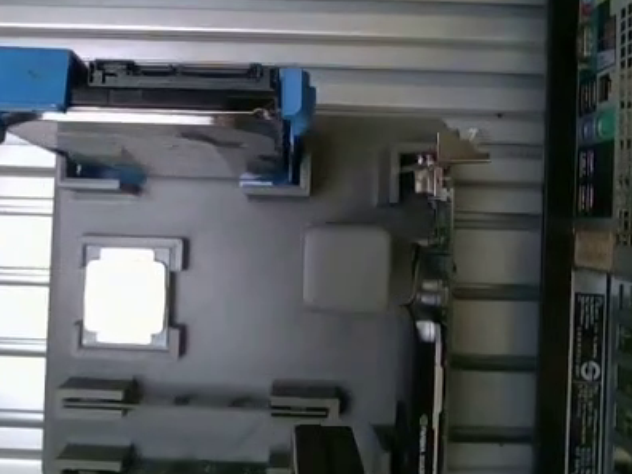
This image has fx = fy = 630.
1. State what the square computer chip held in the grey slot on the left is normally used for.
It is normally used to carry out a computer's instructions and calculations.
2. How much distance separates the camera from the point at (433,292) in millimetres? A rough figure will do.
275 millimetres.
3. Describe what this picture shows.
It shows computer parts, including a chip and a part with blue ends, set in a grey holder plate on a ridged metallic surface, with a circuit board at the right edge.
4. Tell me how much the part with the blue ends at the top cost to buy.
I can't tell its price from the photo.
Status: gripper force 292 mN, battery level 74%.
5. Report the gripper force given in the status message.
292 mN
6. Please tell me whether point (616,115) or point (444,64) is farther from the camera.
Point (444,64).
